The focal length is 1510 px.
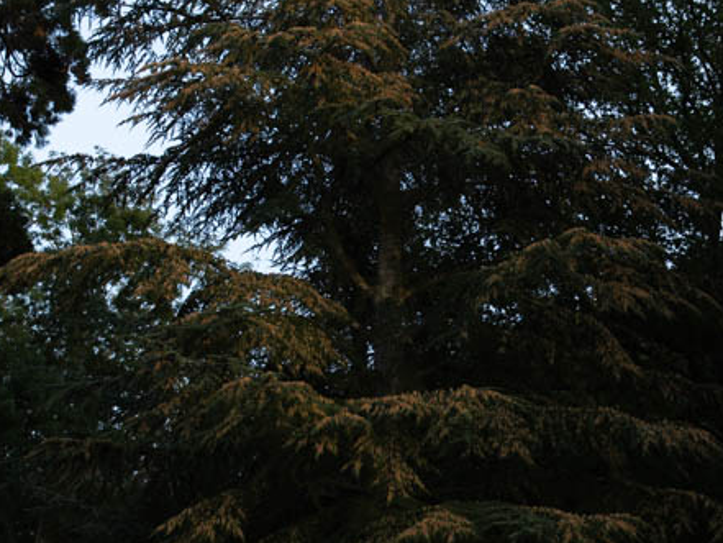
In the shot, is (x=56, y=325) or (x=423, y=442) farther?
(x=56, y=325)

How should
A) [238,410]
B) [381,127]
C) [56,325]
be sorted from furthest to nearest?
[56,325], [381,127], [238,410]

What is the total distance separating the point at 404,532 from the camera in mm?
16417

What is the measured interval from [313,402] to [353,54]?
5234mm

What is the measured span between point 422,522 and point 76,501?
30.8 ft

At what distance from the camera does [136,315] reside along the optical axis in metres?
29.3

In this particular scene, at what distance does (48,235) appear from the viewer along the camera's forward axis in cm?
3520

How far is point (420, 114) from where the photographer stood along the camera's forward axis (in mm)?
21433

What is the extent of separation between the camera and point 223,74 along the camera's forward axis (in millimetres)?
18975

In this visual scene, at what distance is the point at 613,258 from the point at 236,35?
5.52 m

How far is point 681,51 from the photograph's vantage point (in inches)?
983

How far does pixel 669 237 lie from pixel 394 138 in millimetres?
5786

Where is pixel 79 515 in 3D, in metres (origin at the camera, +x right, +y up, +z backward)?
(-5.83, -5.06, -31.16)

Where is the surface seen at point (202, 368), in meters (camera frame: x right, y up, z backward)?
(-1.90, -1.16, -18.08)

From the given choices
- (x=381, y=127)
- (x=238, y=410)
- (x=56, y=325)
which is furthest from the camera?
(x=56, y=325)

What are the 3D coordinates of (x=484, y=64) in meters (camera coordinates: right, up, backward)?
(1.75, 2.93, -21.58)

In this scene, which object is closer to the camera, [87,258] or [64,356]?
[87,258]

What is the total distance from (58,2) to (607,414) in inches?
402

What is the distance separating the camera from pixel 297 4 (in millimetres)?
19562

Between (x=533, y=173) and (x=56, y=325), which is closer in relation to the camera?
(x=533, y=173)

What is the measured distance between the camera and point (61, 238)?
3553 centimetres

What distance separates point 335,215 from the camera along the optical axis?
21567 millimetres

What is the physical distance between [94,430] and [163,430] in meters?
7.15
